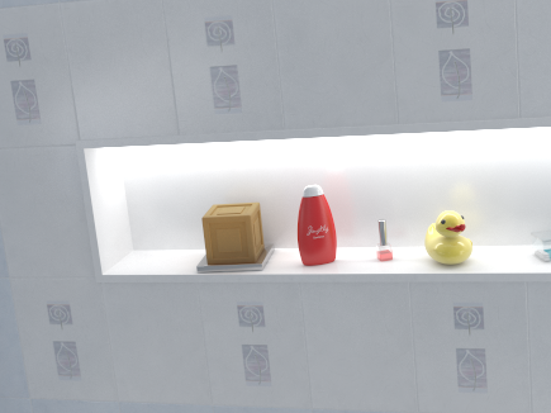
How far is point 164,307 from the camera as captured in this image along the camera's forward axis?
2.71 metres

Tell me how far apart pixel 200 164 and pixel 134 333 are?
17.8 inches

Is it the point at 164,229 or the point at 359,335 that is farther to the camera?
the point at 164,229

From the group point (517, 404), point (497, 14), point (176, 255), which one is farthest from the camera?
point (176, 255)

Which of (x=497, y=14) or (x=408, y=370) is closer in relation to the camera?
(x=497, y=14)

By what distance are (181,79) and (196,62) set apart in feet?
0.18

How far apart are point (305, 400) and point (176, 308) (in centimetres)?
38

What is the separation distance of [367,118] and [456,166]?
0.29 metres

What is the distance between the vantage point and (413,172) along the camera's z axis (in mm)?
2651

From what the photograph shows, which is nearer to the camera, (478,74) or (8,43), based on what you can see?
(478,74)

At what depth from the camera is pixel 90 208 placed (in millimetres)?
2684

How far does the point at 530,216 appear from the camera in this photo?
8.55 ft

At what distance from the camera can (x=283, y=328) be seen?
264cm

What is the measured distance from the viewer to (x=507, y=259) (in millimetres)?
2545

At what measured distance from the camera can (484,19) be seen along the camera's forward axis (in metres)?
2.33

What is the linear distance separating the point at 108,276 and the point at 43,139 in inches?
14.4

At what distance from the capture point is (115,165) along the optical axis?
2.82 meters

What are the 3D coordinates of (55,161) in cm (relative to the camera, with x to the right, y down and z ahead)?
(-53, -11, 268)

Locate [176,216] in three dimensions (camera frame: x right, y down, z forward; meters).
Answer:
(-0.25, 0.02, 2.85)

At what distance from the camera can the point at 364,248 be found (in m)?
2.72

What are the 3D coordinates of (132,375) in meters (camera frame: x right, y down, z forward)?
(-0.36, 0.42, 2.79)

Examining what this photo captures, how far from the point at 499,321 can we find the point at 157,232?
2.96ft

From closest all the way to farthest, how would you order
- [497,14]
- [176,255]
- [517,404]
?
[497,14] < [517,404] < [176,255]
